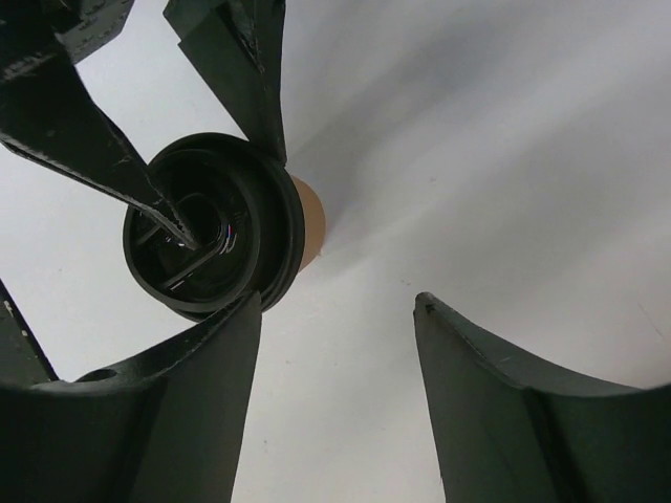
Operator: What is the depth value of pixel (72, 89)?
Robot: 98 mm
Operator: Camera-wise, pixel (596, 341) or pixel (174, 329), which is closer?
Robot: Pixel (596, 341)
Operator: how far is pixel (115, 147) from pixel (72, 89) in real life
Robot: 26 mm
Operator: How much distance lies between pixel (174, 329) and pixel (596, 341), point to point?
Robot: 286 mm
